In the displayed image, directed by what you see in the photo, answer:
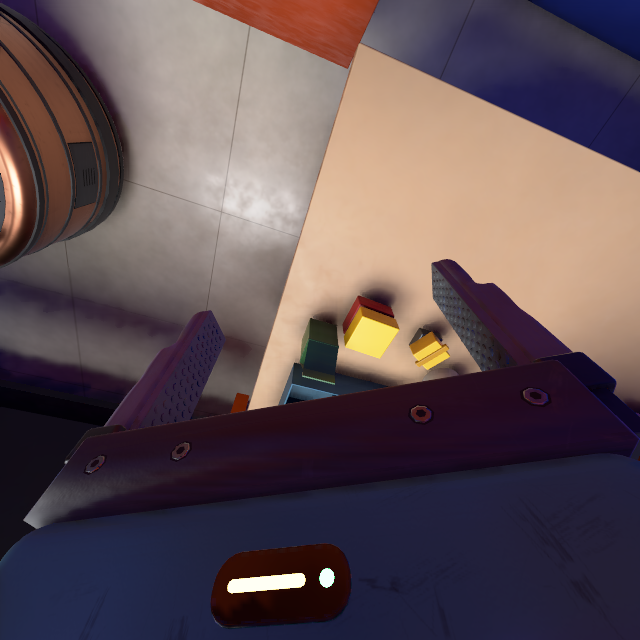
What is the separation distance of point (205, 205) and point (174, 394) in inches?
43.64

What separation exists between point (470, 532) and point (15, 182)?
0.939 metres

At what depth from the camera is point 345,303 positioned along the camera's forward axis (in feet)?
1.427

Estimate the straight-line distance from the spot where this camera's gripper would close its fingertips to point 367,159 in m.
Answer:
0.257

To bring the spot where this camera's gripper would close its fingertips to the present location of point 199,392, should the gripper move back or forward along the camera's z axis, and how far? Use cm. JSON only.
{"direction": "back", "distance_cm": 2.5}

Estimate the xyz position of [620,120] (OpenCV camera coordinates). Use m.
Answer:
(0.938, -0.623, 0.931)

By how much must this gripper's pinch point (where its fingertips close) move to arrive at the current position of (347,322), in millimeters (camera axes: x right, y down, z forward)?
(39, 12, 277)

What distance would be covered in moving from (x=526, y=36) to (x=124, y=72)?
3.754ft

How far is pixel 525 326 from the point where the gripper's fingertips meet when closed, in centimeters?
8.9

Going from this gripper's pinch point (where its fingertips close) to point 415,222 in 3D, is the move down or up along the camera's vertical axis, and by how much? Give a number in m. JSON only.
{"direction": "up", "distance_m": 0.114}

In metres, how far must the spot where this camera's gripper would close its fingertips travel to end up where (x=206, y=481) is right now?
0.106

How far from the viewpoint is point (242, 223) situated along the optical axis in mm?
1101

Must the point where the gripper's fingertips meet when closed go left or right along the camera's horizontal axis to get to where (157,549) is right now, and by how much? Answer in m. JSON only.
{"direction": "left", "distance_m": 0.026}

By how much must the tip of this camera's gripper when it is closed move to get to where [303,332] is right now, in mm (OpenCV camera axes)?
(-26, 28, 310)

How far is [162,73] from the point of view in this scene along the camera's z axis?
870mm

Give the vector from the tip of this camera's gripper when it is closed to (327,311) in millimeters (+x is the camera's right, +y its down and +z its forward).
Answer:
(11, -4, 290)

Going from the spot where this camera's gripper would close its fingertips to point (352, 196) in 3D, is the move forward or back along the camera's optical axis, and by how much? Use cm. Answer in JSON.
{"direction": "forward", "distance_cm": 20.4}

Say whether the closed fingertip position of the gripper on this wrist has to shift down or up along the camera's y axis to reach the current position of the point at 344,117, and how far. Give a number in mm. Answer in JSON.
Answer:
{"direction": "up", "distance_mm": 205}

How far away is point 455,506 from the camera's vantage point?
4.3 cm

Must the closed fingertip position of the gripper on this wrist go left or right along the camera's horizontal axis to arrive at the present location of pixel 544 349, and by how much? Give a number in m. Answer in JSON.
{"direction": "right", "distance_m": 0.060}
